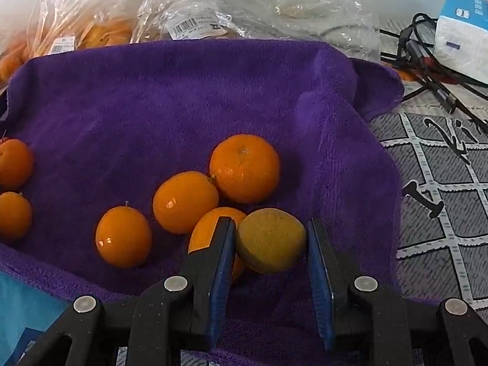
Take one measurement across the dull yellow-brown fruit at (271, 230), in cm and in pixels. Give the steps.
Physical span ≈ 2.4 cm
Edges: (271, 208), (271, 272)
Span in pixels = 272 - 208 = 64 px
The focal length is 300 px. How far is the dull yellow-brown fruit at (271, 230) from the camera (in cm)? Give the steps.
Depth = focal length * physical span / span in pixels = 300 * 2.4 / 64 = 11.2 cm
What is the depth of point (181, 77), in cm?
25.0
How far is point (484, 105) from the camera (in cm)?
23.1
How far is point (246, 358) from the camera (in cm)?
9.7
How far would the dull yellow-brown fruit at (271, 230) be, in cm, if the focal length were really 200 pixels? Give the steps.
Depth = focal length * physical span / span in pixels = 200 * 2.4 / 64 = 7.5 cm
